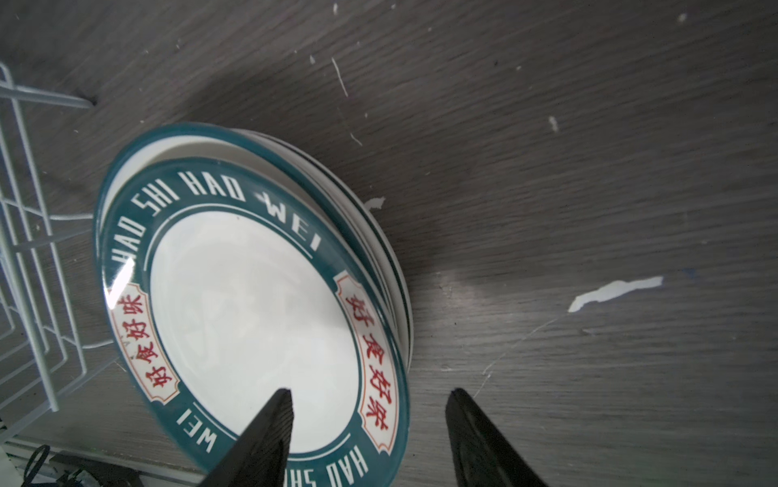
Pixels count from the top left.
What's the left-right separation from the fingertips to the teal-rimmed plate at [244, 311]?
A: right: 7cm
B: left: 7cm
B
Approach-axis distance from fingertips to the teal-rimmed plate at [244, 311], please.
A: 20cm
B: 10cm
C: 2cm
D: 5cm
D
